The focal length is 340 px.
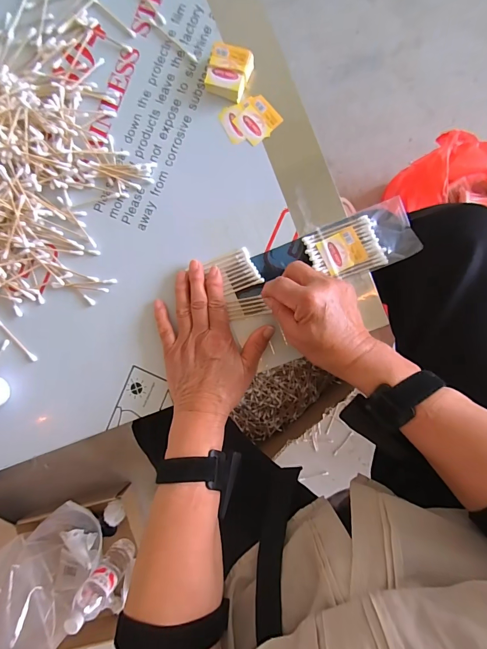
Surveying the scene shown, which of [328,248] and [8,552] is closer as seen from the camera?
[328,248]

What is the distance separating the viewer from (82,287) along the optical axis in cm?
40.1

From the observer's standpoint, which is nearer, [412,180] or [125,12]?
[125,12]

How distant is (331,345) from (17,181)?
0.384m

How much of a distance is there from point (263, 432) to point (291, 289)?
56.0 centimetres

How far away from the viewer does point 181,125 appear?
39.3 centimetres

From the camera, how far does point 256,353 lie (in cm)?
37.0

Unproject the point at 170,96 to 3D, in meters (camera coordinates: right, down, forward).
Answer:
(-0.084, -0.262, 0.392)

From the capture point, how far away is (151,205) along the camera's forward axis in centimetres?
39.8

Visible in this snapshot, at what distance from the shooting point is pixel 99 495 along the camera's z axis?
3.083 ft

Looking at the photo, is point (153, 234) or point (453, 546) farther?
point (153, 234)

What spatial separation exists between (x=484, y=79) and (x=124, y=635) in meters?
1.166

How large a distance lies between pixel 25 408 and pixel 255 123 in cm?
42.8

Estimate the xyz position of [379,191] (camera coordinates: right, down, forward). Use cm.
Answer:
(31.9, -31.3, 80.5)

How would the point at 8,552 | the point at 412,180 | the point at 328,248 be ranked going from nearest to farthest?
the point at 328,248 → the point at 412,180 → the point at 8,552

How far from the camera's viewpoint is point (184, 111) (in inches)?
15.45

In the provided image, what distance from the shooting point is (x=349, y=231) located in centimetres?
37.2

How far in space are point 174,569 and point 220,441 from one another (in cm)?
11.1

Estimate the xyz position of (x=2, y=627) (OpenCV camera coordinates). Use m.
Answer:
(-0.535, 0.672, 0.758)

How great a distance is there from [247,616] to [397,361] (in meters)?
0.252

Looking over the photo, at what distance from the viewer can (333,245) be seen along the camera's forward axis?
373 millimetres

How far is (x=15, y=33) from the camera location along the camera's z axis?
40.0 cm

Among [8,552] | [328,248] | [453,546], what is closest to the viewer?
[453,546]
